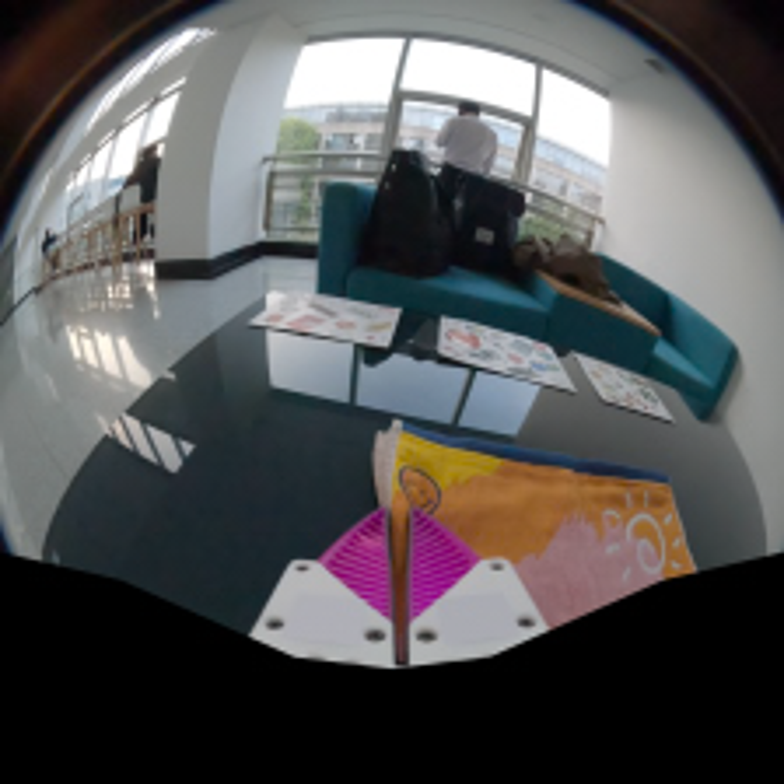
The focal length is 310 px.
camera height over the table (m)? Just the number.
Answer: 0.190
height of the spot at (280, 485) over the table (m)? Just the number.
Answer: 0.000
